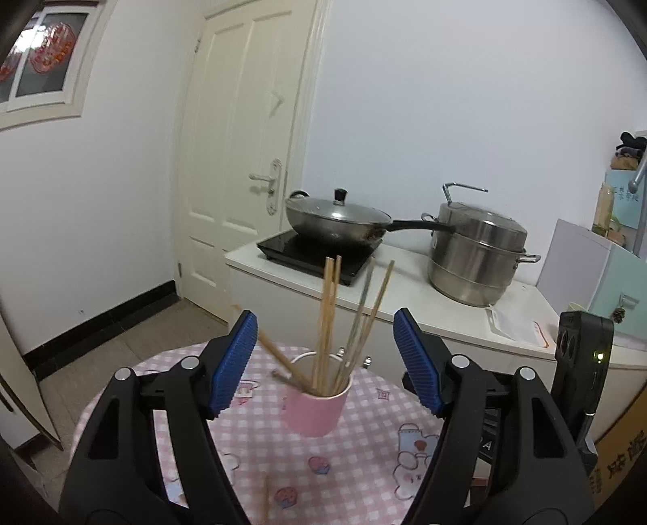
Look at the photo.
<question>Figure out whether the point at (209,92) or the pink cup at (313,408) is nearer the camera.</question>
<answer>the pink cup at (313,408)</answer>
<question>camera to the point at (282,408) longer than camera to the point at (201,329)?</question>
<answer>no</answer>
<question>Tell me how far into the scene the checked counter at (364,456) sits, measured from the camera. Answer in inches.</question>
<answer>10.0 in</answer>
<question>What's the depth of the chopsticks at (327,323) in this frame? Answer in inches.</question>
<answer>12.6 in</answer>
<question>Distance, the point at (198,83) to the pink cup at (313,408)? Answer in inches.</question>
<answer>64.4 in</answer>
<question>Which has the larger depth value, the point at (198,83) or the point at (452,375)?</question>
<answer>the point at (198,83)</answer>
<question>camera to the point at (518,178) longer than camera to the point at (215,114)?</question>
<answer>no</answer>
